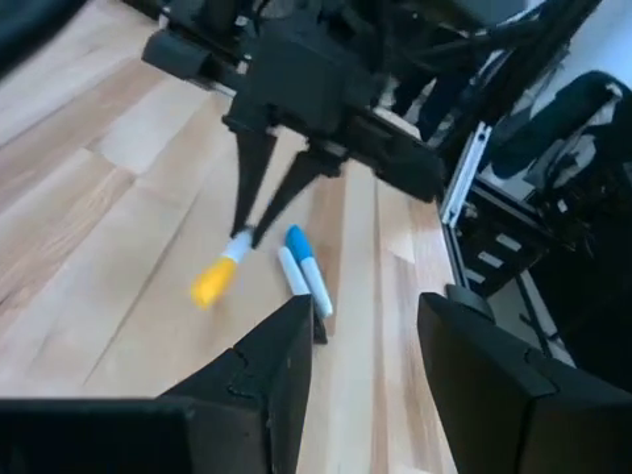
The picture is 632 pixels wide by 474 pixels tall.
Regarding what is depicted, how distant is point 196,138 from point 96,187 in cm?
12.4

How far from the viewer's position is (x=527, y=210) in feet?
2.270

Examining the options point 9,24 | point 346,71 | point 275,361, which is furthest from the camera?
point 9,24

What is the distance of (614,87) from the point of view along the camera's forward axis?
202.5 cm

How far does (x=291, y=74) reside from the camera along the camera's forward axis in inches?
7.58

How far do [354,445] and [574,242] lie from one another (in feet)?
1.946

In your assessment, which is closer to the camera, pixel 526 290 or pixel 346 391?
pixel 346 391

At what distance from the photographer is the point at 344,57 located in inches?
7.65

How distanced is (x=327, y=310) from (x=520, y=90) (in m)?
0.423

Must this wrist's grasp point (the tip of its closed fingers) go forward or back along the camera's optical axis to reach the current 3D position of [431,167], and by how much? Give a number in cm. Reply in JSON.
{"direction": "forward", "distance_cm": 13.6}

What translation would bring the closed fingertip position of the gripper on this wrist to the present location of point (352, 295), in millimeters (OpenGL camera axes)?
(17, -29, -248)

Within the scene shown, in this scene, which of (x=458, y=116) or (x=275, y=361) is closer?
(x=275, y=361)

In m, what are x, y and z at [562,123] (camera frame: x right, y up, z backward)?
(1.277, 0.589, -2.154)

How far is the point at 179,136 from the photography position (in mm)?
393

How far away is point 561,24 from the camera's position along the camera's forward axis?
1.619 ft

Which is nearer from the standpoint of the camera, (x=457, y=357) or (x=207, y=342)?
(x=457, y=357)

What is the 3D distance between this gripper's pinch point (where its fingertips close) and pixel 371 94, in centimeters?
12.1

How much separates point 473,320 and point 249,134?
0.191 meters

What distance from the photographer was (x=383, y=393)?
29.8cm

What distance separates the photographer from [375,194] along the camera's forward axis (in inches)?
20.08

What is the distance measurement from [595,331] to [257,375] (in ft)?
8.219

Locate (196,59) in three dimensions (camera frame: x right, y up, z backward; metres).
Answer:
(-0.066, 0.098, -0.239)

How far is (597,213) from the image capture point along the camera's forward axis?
647 millimetres

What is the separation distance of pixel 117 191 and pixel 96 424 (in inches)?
11.89

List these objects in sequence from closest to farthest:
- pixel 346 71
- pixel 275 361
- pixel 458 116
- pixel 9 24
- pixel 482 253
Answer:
pixel 275 361 → pixel 346 71 → pixel 9 24 → pixel 458 116 → pixel 482 253

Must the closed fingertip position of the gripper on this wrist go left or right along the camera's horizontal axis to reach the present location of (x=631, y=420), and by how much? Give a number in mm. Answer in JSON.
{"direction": "right", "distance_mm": 17}

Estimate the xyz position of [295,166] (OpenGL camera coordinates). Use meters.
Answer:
(-0.012, 0.042, -0.255)
